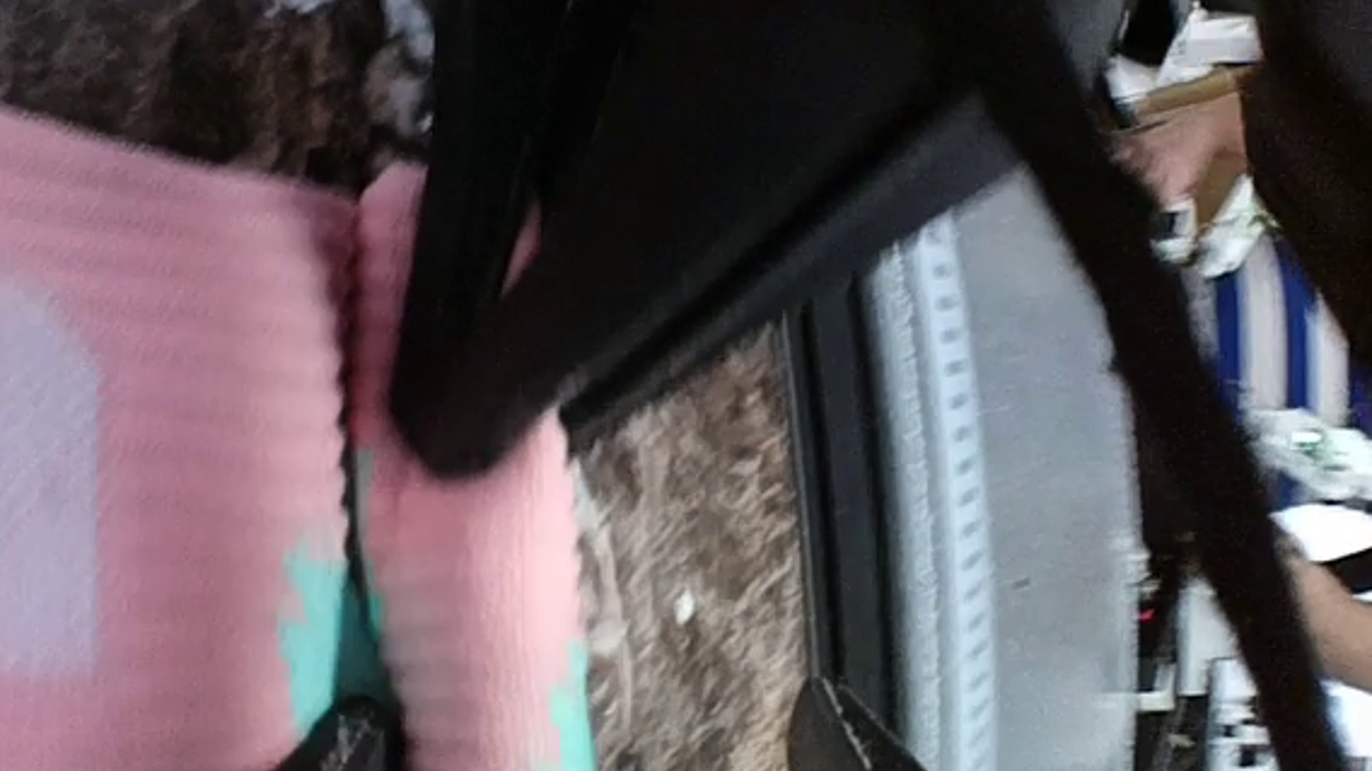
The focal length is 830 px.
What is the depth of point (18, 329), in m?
0.07
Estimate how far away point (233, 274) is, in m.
0.09
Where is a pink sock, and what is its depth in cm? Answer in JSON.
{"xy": [472, 557], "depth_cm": 8.7}
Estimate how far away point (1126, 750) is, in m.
0.48
